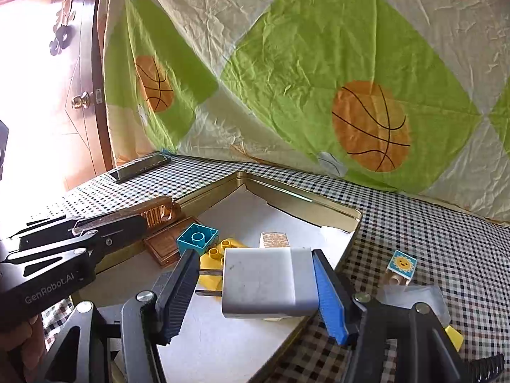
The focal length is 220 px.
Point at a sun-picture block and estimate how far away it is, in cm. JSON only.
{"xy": [402, 264], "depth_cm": 18.5}
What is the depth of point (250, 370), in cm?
12.8
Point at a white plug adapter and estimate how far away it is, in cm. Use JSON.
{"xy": [267, 282], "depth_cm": 10.0}
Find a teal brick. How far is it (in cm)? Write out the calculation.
Location: (197, 237)
Endpoints: (180, 255), (209, 227)
Span in pixels = sqrt((209 - 180)**2 + (255 - 227)**2) = 40 px
Actual span ~ 4.1 cm
Depth = focal length * actual span / span in pixels = 220 * 4.1 / 40 = 22.5 cm
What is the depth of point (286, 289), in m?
0.10
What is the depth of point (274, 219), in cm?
30.5
